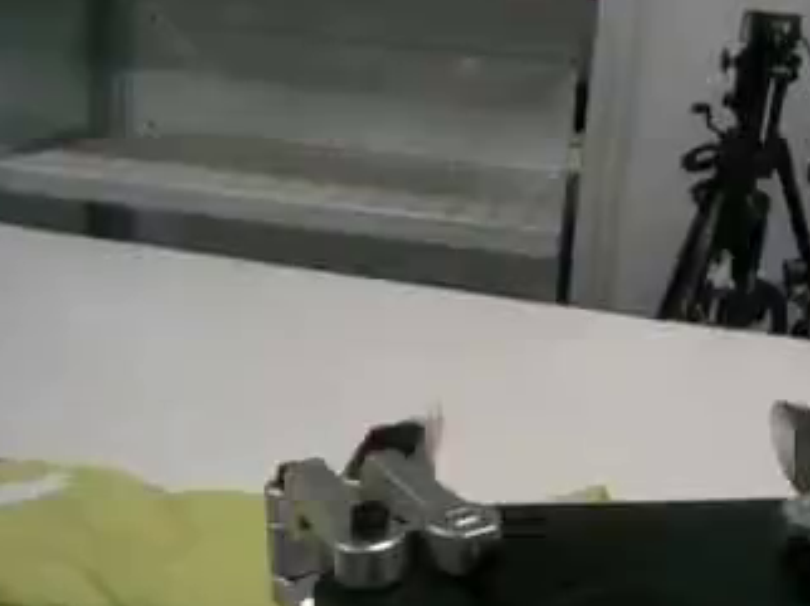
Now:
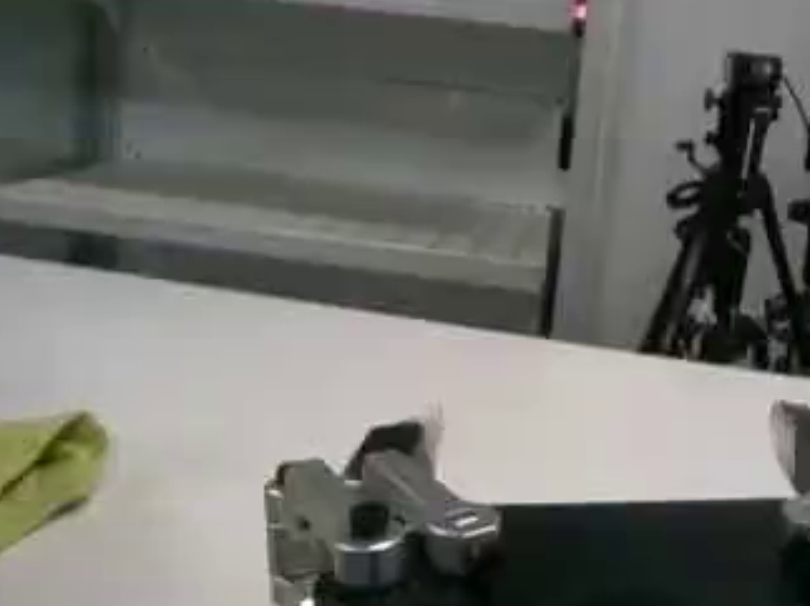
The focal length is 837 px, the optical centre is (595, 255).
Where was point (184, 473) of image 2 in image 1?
[198, 446]
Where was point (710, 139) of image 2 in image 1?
[727, 101]
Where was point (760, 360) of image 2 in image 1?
[779, 324]
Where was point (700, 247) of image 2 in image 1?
[717, 211]
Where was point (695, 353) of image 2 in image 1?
[712, 317]
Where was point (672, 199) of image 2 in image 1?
[689, 162]
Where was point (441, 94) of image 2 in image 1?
[453, 58]
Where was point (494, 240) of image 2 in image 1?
[509, 207]
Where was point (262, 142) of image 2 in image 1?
[274, 110]
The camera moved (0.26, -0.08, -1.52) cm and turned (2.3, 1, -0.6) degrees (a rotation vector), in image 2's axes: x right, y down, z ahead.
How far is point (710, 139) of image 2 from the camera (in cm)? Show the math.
In image 1: (727, 101)
Lens distortion: small
With the camera's turn undone = (727, 101) rotated by (-2.3, -1, 0.6) degrees = (713, 137)
Disparity in x = 713 − 710 = 3 px, too small to triangulate
Estimated depth ≈ 129.1 cm
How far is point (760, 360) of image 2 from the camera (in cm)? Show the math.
In image 1: (779, 324)
Lens distortion: small
With the camera's turn undone = (779, 324) rotated by (-2.3, -1, 0.6) degrees = (764, 359)
Disparity in x = 764 − 760 = 4 px, too small to triangulate
Estimated depth ≈ 132.3 cm
